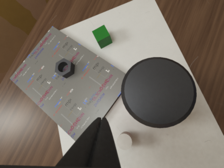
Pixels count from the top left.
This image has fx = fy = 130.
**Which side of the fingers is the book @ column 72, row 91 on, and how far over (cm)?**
Left by 6.6 cm.

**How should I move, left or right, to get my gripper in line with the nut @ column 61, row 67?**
Left.

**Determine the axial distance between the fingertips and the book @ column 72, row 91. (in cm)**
11.9 cm.

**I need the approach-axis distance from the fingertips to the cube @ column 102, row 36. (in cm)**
13.0 cm.

